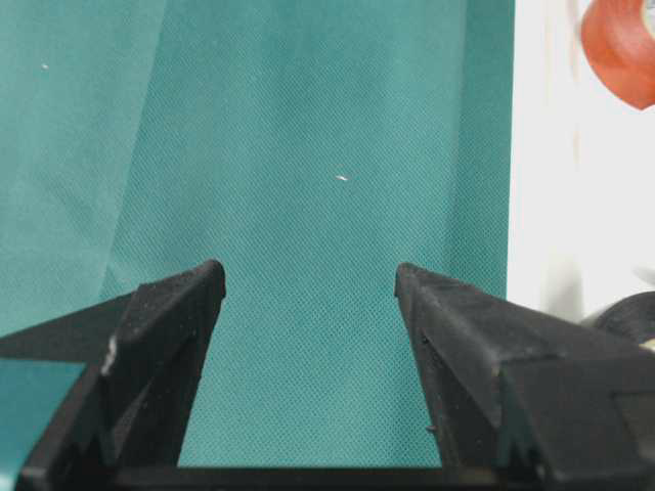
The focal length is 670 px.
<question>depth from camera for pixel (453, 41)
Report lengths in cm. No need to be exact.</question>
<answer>~29 cm</answer>
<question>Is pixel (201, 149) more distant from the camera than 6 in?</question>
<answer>Yes</answer>
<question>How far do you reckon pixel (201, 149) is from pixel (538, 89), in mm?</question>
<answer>~140 mm</answer>
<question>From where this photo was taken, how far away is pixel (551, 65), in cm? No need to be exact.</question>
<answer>~29 cm</answer>
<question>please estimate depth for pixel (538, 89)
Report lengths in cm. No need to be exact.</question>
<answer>~27 cm</answer>
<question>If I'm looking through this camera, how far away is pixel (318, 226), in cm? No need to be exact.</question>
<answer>~26 cm</answer>
